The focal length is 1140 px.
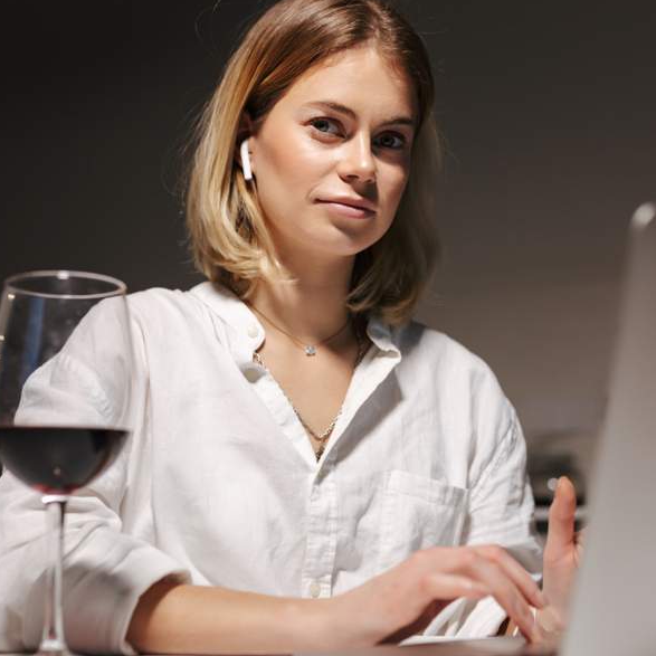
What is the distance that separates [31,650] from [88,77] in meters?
3.56

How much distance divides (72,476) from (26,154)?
3721mm

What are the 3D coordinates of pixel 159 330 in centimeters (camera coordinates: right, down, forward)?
(-22, 0, 150)

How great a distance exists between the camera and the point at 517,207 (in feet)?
12.4

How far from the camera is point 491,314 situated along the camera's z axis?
3.75 m

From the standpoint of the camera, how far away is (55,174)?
427cm

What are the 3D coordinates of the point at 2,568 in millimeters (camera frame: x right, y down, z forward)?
(-305, 226, 1073)

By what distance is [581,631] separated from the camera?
55 centimetres

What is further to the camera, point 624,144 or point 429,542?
point 624,144

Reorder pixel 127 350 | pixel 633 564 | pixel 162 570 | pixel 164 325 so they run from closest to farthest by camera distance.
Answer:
pixel 633 564 → pixel 127 350 → pixel 162 570 → pixel 164 325

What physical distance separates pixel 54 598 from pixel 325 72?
97 centimetres

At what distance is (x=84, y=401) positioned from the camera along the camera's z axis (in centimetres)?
99

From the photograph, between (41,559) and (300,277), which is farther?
(300,277)

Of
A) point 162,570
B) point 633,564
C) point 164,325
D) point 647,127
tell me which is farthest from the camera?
point 647,127

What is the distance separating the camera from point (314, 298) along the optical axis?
1666mm

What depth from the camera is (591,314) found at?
145 inches

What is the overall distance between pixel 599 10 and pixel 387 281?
8.04 ft

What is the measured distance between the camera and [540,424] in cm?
363

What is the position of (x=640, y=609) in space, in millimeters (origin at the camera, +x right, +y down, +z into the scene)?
(158, 142, 574)

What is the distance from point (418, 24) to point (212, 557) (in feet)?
9.57

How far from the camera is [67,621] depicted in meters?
0.98

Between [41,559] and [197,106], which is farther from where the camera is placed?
[197,106]

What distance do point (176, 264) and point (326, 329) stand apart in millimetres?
2479
